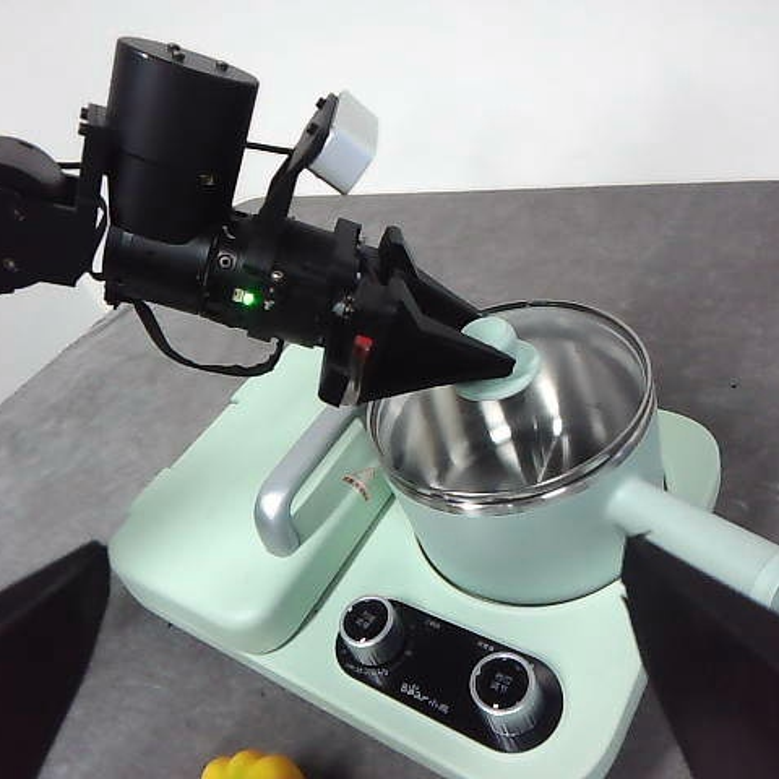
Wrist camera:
<question>Check whether the width of the knob at <372, 628> is under 56 millimetres. Write 1 for yes and 0 for no.</question>
<answer>1</answer>
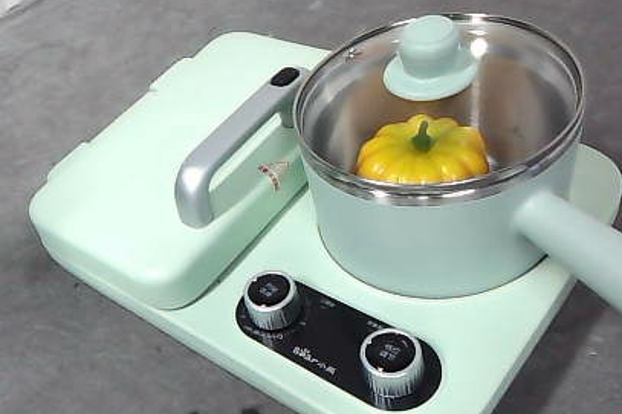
<question>Check whether the width of the lid at <488, 72> is under 40 millimetres. Write 1 for yes and 0 for no.</question>
<answer>0</answer>
